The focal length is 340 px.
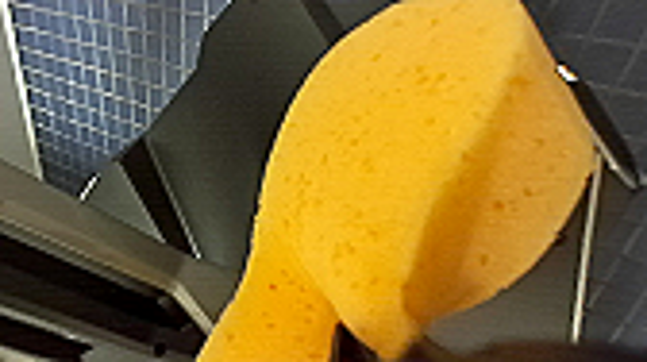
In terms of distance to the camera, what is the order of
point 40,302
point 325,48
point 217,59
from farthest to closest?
point 217,59 > point 325,48 > point 40,302

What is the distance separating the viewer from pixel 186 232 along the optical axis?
44.3 cm

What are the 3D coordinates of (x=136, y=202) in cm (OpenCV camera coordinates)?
(-23.0, 2.4, 43.5)

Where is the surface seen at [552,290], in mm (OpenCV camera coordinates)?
(154, 69, 216)

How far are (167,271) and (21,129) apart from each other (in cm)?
107.1

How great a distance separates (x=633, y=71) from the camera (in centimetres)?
38.7

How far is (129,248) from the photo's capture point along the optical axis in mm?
245

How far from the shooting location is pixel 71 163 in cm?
97.4

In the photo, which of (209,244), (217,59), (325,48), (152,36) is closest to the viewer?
(325,48)

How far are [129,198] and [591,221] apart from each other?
0.474m

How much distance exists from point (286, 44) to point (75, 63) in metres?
0.803

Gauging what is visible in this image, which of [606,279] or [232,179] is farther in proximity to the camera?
[606,279]

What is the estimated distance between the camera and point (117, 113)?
2.675ft

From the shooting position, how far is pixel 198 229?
0.431 m

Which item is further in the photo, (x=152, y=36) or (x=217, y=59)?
(x=152, y=36)

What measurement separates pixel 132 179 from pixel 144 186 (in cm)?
1.7

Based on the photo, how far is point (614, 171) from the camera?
0.196 m

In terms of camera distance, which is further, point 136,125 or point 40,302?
point 136,125

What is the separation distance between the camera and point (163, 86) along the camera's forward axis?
28.47 inches

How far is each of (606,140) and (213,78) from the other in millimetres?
316

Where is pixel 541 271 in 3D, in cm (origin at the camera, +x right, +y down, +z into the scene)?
(14.7, 5.7, 21.7)

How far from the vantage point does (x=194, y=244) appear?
0.439 m

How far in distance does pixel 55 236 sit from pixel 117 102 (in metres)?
0.694
